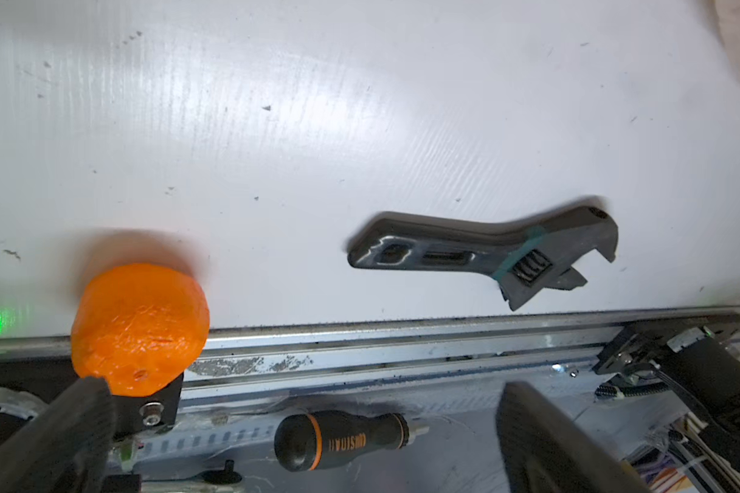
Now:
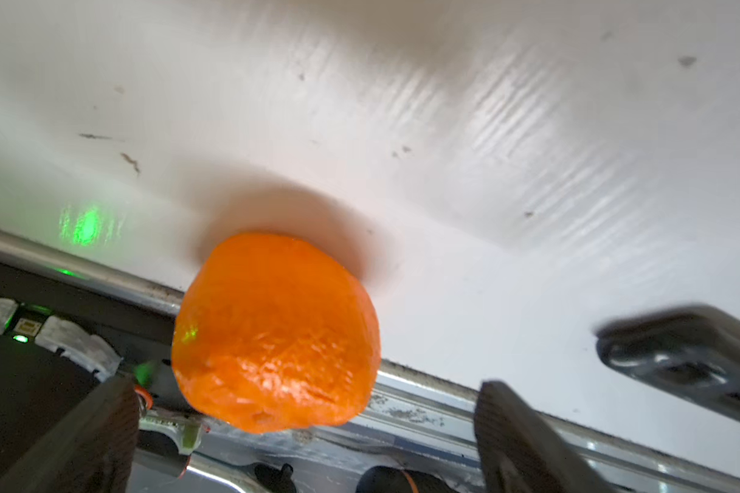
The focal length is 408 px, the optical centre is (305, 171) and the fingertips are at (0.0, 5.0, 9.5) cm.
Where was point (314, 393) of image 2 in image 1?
[157, 340]
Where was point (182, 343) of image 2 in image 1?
[74, 348]
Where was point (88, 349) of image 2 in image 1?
[19, 402]
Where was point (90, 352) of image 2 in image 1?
[21, 403]
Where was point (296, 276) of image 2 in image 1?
[133, 281]
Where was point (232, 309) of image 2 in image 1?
[95, 312]
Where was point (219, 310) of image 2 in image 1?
[88, 316]
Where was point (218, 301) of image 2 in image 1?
[87, 312]
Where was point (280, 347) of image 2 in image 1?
[127, 320]
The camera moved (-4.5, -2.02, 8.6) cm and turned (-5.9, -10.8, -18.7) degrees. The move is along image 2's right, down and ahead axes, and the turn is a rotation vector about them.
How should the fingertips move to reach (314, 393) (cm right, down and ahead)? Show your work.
Match in image 1: (157, 340)
Lens distortion: small
With the camera's turn undone = (157, 340) rotated by (5.9, 10.8, 18.7) degrees = (206, 246)
Disparity in y = 246 - 393 = -147 px
Pixels from centre = 246 - 171 = 75 px
Depth = (focal length × move down - pixels from centre × move ahead) / disparity = (408 × (-2.02) - 75 × 8.6) / (-147) = (-824.16 - 645) / (-147) = -1469.16 / (-147) = 10.0 cm
Right of the camera ≈ 0.2 cm
Down from the camera ≈ 5.1 cm
From the fingertips = (right, down, depth) - fingertips = (0.2, 5.1, 10.0) - (0.0, 5.0, 9.5) = (0.2, 0.1, 0.5) cm
Between the fingers? yes
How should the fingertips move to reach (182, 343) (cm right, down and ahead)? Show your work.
Match in image 1: (74, 348)
Lens distortion: small
With the camera's turn undone = (74, 348) rotated by (5.9, 10.8, 18.7) degrees = (139, 226)
Disparity in y = 226 - 343 = -117 px
Pixels from centre = 226 - 171 = 55 px
Depth = (focal length × move down - pixels from centre × move ahead) / disparity = (408 × (-2.02) - 55 × 8.6) / (-117) = (-824.16 - 473) / (-117) = -1297.16 / (-117) = 11.1 cm
Right of the camera ≈ -3.4 cm
Down from the camera ≈ 4.4 cm
From the fingertips = (right, down, depth) - fingertips = (-3.4, 4.4, 11.1) - (0.0, 5.0, 9.5) = (-3.4, -0.6, 1.6) cm
Between the fingers? no
